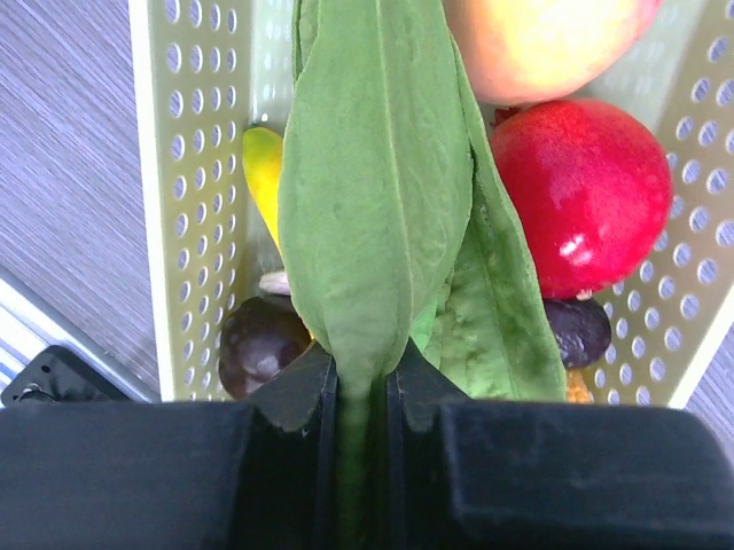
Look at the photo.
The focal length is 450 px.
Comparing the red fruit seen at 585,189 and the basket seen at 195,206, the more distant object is the basket.
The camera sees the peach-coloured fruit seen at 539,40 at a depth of 13.8 centimeters.
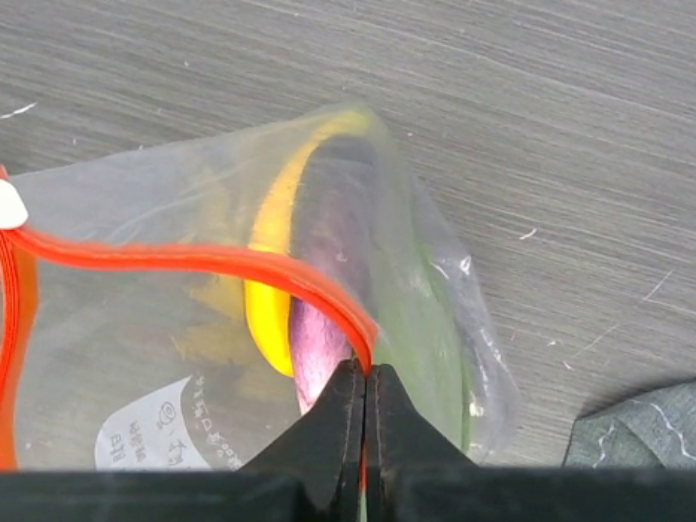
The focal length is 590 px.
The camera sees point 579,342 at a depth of 37.1 centimeters.
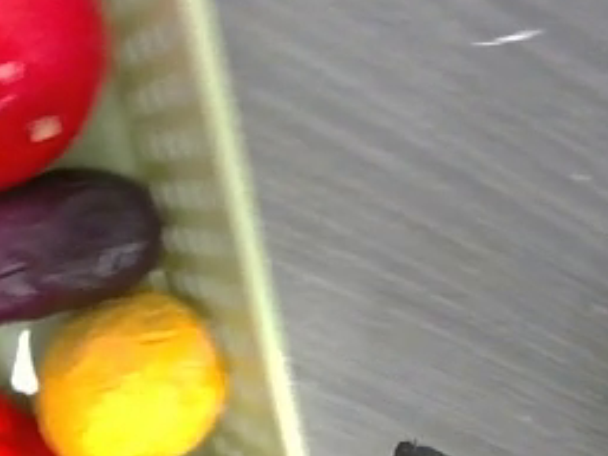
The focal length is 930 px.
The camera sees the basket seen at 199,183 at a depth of 26.2 centimeters.
